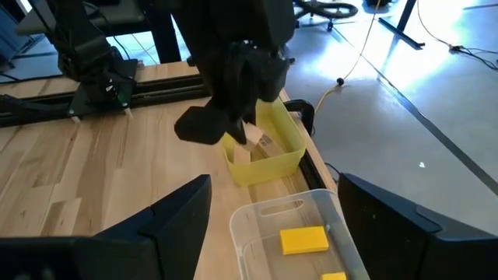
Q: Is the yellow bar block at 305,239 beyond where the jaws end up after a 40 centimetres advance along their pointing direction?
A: nope
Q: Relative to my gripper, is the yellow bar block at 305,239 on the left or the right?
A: right
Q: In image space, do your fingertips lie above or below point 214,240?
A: above
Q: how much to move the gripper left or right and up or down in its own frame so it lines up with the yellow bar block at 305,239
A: right: 5.8 centimetres, down: 18.5 centimetres
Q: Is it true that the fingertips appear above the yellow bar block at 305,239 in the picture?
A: yep
